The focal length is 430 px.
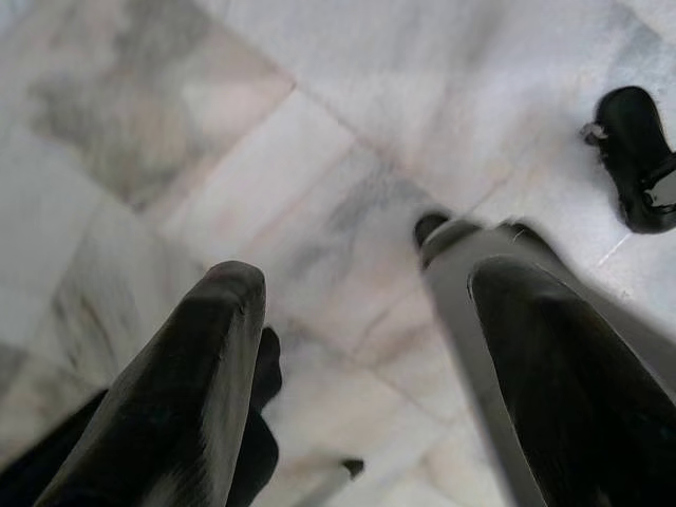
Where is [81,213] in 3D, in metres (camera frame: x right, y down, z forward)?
(-0.429, -0.057, 0.695)

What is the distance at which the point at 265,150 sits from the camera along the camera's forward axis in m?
0.63

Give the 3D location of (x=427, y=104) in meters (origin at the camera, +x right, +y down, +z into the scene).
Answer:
(0.111, -0.197, 0.586)

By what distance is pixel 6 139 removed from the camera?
0.68 metres

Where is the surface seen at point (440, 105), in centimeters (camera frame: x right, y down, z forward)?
(13.0, -19.6, 58.5)

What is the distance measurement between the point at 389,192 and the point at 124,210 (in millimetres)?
421

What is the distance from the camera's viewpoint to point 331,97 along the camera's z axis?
598mm

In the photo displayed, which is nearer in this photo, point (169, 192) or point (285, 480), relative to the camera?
point (169, 192)

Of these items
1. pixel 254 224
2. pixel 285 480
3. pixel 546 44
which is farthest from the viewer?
pixel 285 480

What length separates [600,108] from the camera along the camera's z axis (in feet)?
1.86

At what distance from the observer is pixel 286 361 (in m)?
0.72

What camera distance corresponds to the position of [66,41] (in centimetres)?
62.3

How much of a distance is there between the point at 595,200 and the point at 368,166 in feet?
1.04

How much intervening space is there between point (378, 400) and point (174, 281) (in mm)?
390

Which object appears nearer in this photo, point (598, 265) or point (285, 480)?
point (598, 265)

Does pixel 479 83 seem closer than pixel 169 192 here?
Yes

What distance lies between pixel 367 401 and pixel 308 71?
0.52m

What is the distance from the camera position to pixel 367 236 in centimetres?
64.4

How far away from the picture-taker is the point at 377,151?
2.001 ft

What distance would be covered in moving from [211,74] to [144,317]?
0.42m

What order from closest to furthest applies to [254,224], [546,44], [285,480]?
[546,44] → [254,224] → [285,480]

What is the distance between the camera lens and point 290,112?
0.61 metres

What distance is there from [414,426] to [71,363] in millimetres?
643
